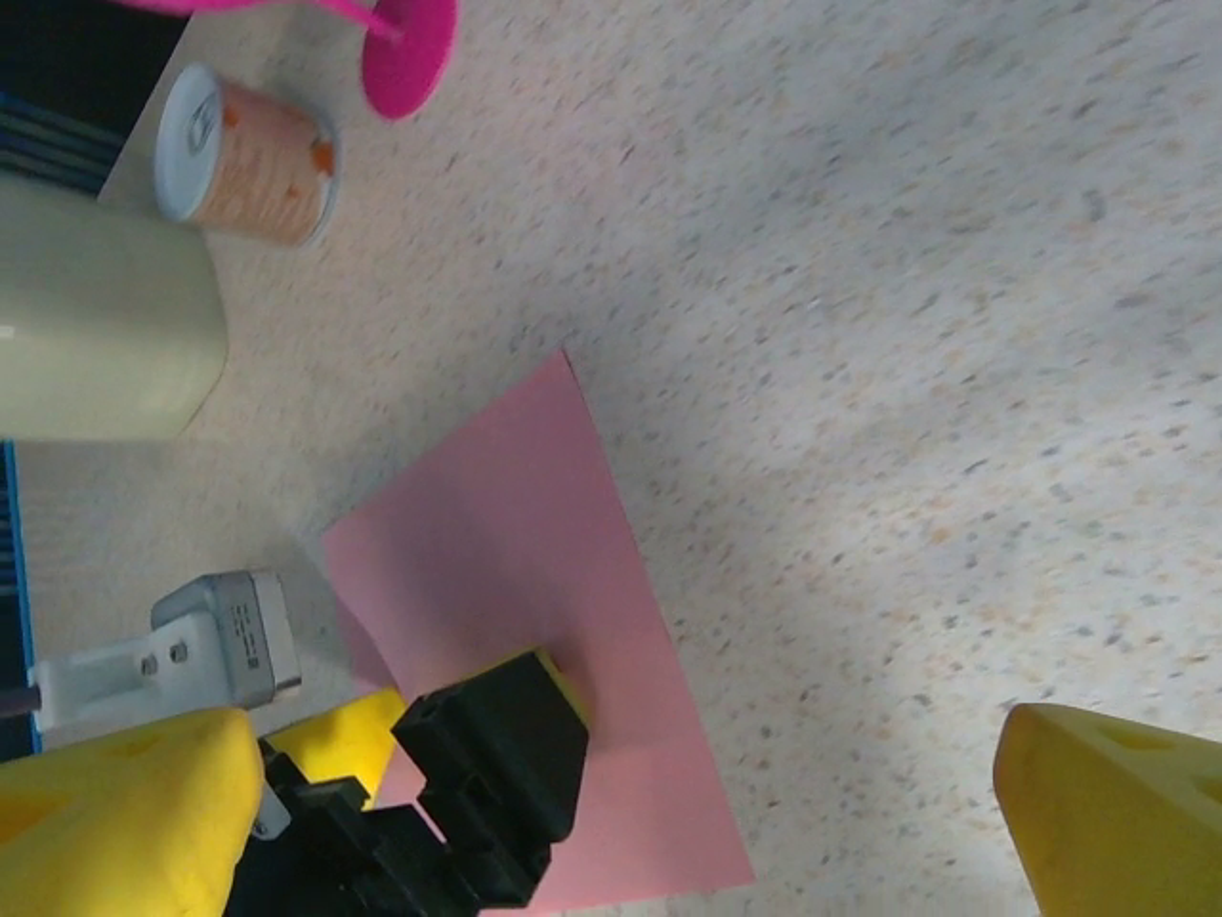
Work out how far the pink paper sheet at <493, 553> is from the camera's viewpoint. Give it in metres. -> 0.311 metres from the camera.
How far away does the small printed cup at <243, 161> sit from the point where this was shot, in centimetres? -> I'd estimate 35.7 centimetres.
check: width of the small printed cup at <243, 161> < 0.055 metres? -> Nope
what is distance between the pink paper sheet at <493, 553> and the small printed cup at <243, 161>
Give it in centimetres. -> It comes to 22.8 centimetres.
